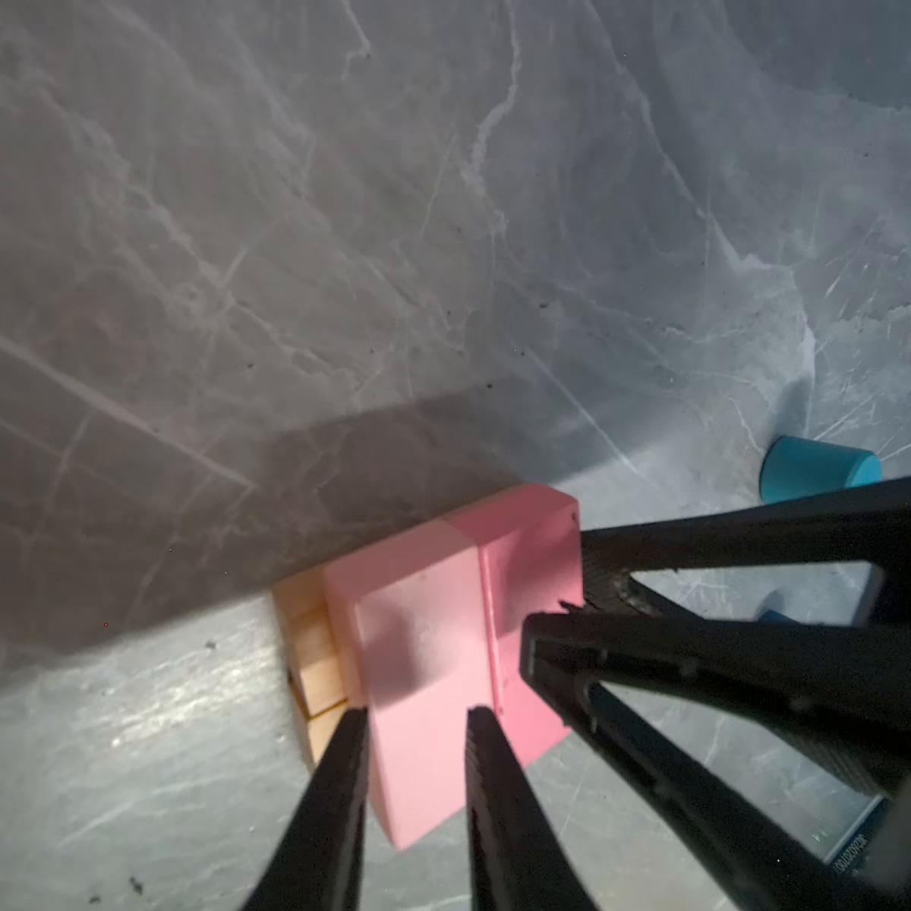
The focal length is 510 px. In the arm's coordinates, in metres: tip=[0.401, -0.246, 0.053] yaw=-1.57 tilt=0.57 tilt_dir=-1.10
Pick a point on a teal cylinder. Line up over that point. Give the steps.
Teal cylinder: pixel (804, 466)
Where the gripper would land: (392, 711)
Gap right in the picture: about 0.192 m
Gap up in the picture: about 0.019 m
Picture right, in the arm's axes = (cos(yaw), sin(yaw)) = (cos(-1.57), sin(-1.57)) = (0.001, -1.000)
Picture up, in the arm's axes = (-sin(yaw), cos(yaw)) = (1.000, 0.001)
Move = gap right * picture right + gap up * picture up = 0.192 * (0.001, -1.000) + 0.019 * (1.000, 0.001) = (0.019, -0.192) m
Goal = tip + move = (0.401, -0.246) + (0.019, -0.192) = (0.420, -0.438) m
Length of the move = sqrt(0.019^2 + (-0.192)^2) = 0.193 m
Already lined up (within 0.02 m)? 0.193 >= 0.02, so no
